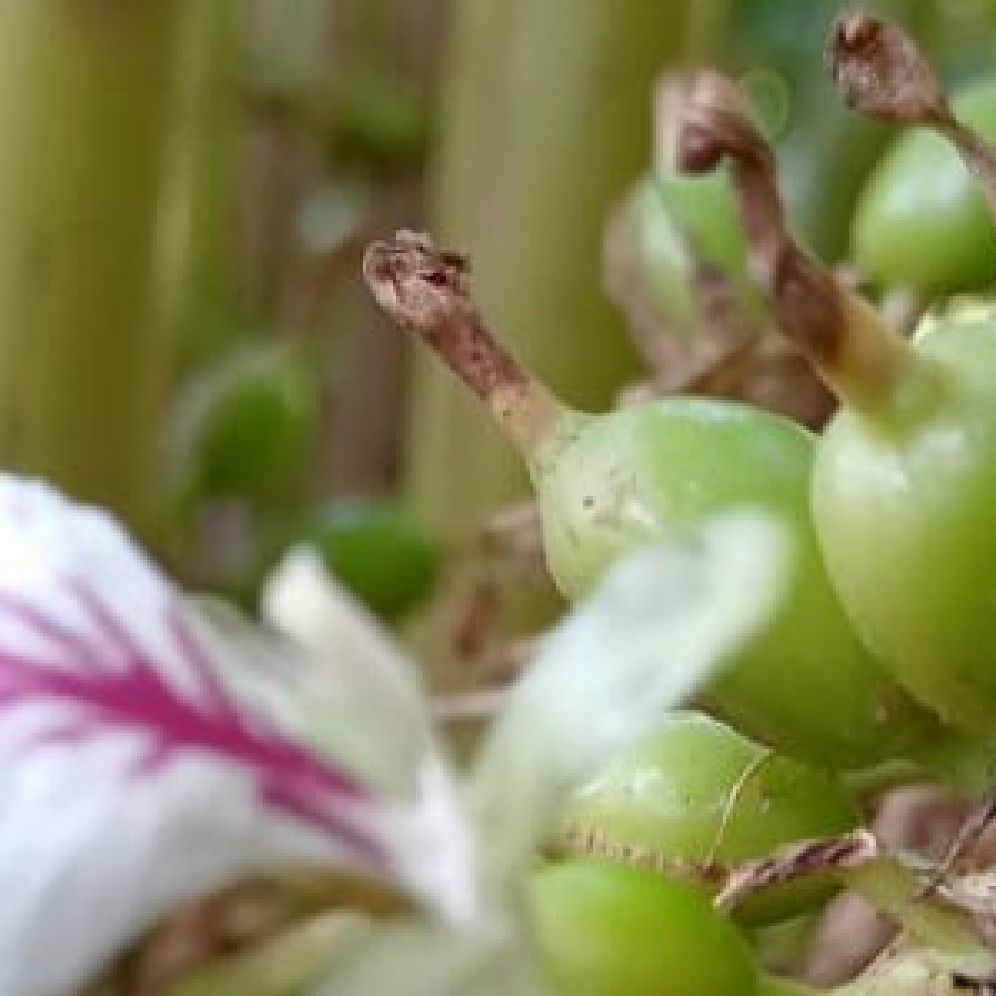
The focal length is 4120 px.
Please report the distance between the lens and the white flower at (114, 794). Use cm. Leave out the unit.
12.5
How far does the brown stem node at (781, 251) lie from the point of view of this shot? Use cm. Leave out the unit.
12.2
What is the distance between the camera and the spot at (977, 607)? Use cm. Leave out the unit.
12.6
From this vantage point, how far off is the spot at (478, 854)? Use cm. Leave out the unit.
12.2
How far is the spot at (478, 854) away from the white flower at (114, 794)? Use cm. Leave out the unit.
1.2
